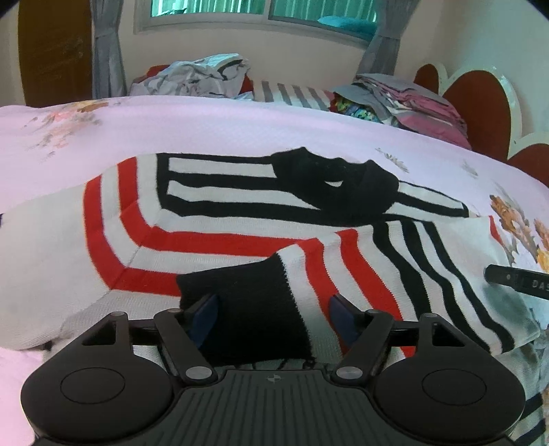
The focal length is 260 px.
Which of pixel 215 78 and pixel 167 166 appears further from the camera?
pixel 215 78

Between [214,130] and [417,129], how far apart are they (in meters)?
0.818

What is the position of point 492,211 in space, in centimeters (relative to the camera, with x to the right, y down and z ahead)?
(36.4, -4.5, 31.7)

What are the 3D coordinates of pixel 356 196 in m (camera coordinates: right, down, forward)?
(0.085, -0.044, 0.260)

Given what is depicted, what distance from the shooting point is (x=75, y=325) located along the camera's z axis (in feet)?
0.408

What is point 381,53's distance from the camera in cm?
130.0

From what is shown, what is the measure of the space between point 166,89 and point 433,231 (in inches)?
44.83

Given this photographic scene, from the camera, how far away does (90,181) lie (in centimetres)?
20.8

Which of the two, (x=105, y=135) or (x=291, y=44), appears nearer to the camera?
(x=105, y=135)

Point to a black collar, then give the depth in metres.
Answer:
(336, 185), 0.264 metres

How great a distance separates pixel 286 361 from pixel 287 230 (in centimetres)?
10.8

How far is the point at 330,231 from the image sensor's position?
22.1 cm

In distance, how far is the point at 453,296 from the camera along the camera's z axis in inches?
7.07

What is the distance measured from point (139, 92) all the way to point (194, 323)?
1188mm

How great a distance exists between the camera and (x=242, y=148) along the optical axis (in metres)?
0.287

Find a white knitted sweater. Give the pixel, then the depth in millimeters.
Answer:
(220, 220), 208 millimeters

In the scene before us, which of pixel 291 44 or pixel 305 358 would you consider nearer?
pixel 305 358

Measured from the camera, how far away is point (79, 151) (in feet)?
0.818

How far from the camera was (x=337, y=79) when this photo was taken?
4.903ft

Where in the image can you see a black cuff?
[247, 309]
